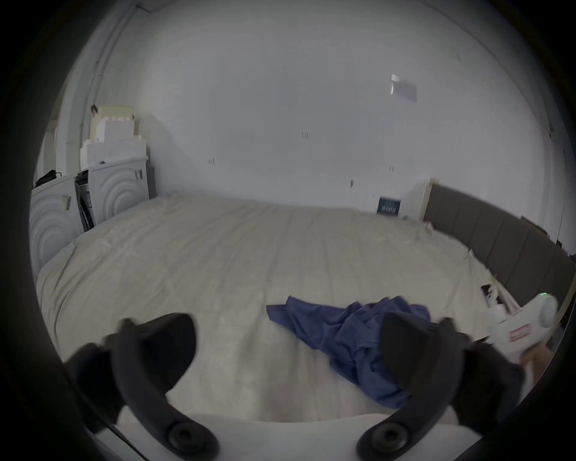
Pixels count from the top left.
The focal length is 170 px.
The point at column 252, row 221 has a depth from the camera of 0.72 meters.
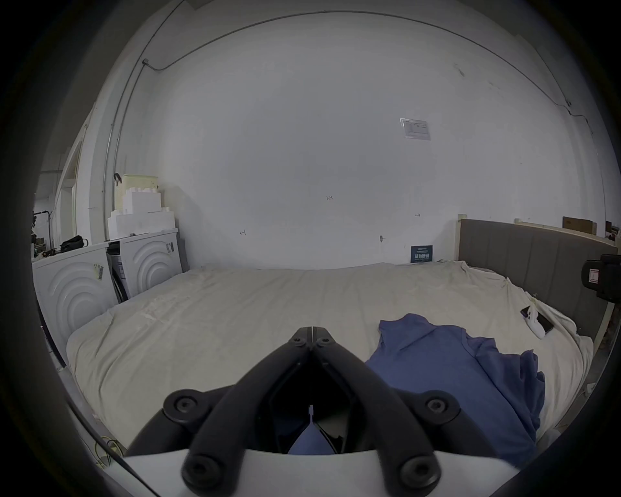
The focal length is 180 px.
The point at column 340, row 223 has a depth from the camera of 1.19 meters.
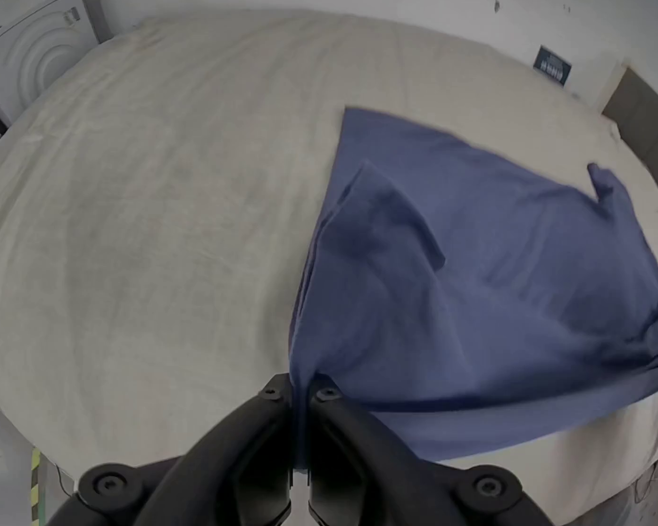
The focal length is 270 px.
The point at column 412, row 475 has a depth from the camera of 0.05 meters.
